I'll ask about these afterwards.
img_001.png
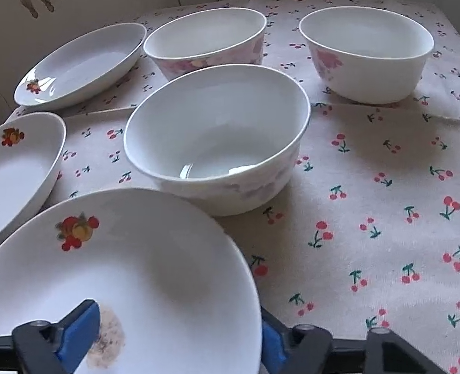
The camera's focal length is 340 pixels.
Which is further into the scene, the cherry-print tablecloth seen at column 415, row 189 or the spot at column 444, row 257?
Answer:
The cherry-print tablecloth seen at column 415, row 189
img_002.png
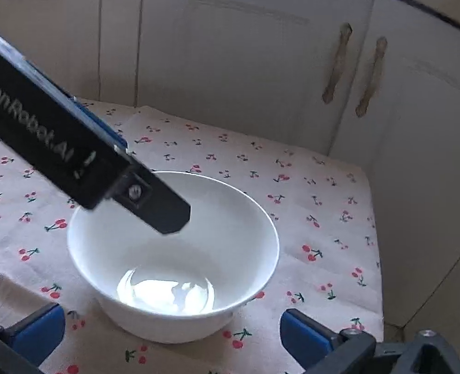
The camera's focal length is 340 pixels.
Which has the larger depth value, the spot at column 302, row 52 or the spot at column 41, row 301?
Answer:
The spot at column 302, row 52
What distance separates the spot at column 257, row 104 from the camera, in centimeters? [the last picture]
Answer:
60.7 centimeters
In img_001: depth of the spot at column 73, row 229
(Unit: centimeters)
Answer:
20.1 centimeters
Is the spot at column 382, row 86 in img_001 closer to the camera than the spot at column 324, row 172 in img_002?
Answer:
Yes
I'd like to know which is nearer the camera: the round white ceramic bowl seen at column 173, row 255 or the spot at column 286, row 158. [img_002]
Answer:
The round white ceramic bowl seen at column 173, row 255
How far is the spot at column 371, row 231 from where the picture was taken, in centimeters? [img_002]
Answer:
30.2 centimeters
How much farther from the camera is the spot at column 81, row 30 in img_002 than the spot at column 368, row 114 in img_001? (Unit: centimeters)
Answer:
34.5 centimeters
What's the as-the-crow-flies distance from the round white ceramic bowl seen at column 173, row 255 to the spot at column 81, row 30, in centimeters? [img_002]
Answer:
58.6 centimeters
